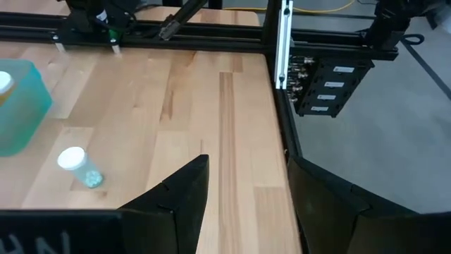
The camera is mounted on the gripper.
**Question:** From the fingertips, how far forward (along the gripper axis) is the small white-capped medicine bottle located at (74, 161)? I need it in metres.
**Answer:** Depth-wise, along the approach, the small white-capped medicine bottle located at (74, 161) lies in front of the fingers by 0.121 metres.

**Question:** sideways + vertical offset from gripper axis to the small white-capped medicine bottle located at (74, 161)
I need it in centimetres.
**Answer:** To center the small white-capped medicine bottle located at (74, 161) on the tool axis, the gripper moves 17.6 centimetres to the left and 6.1 centimetres down.

